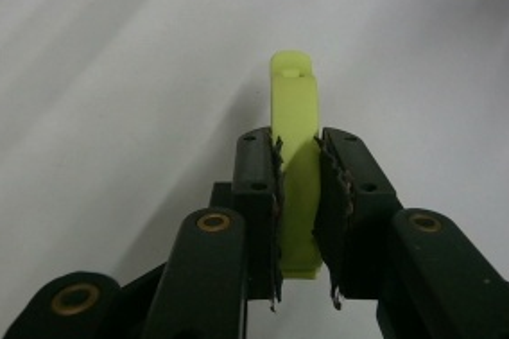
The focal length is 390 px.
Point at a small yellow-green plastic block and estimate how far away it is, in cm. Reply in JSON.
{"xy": [293, 79], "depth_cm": 9.7}
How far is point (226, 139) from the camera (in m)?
0.141
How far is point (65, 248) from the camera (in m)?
0.124
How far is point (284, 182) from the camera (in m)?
0.092
